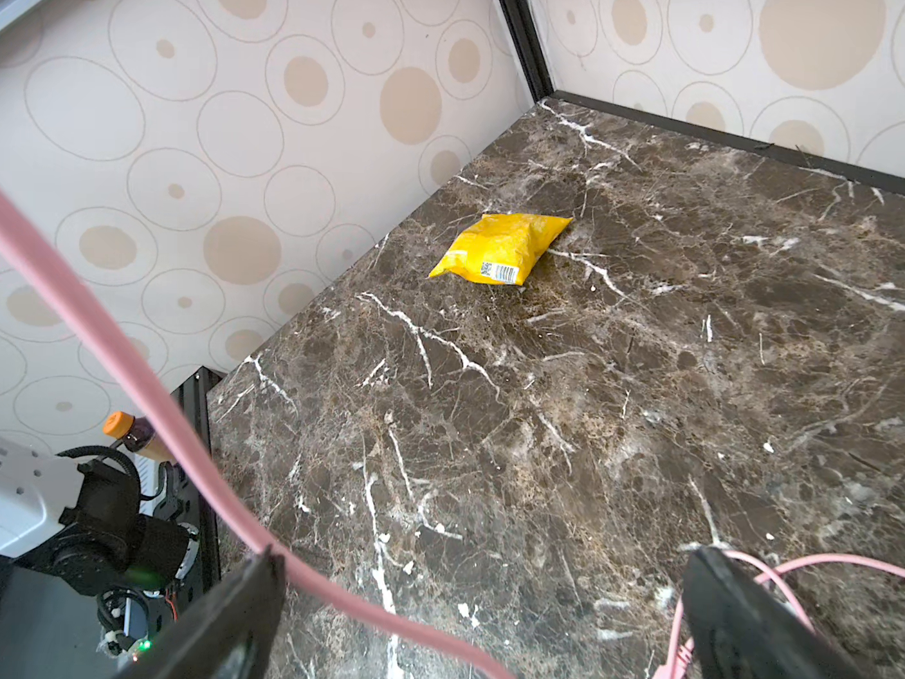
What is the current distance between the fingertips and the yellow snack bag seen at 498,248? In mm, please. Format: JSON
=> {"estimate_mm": 392}
